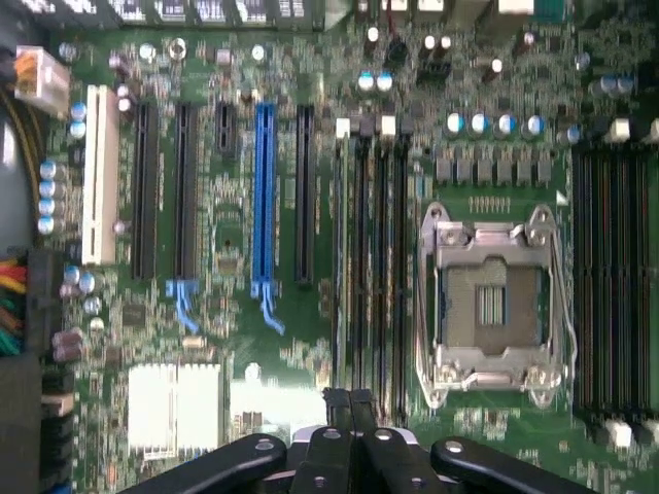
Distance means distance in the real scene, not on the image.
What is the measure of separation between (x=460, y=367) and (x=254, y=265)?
0.377 feet

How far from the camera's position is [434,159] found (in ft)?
0.690

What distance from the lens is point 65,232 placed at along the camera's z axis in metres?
0.206

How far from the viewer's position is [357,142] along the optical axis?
0.203m

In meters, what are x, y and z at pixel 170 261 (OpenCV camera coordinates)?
(-0.081, 0.005, 0.208)

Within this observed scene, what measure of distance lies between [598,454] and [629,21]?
0.753ft

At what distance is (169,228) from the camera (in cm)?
20.8

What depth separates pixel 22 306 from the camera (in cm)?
18.4

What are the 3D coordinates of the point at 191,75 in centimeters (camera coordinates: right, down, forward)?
(-7.2, -9.2, 21.1)

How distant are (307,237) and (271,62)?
0.094 meters

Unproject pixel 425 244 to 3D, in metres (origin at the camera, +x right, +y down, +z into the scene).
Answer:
(0.049, -0.004, 0.206)

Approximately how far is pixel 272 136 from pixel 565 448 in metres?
0.219

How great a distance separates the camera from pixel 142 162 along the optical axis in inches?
8.08

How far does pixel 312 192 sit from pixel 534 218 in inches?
4.57

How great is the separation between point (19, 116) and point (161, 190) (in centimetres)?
7.4

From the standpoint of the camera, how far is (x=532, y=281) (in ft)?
0.676

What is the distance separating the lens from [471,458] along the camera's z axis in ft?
0.290

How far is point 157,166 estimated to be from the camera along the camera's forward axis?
0.684 ft
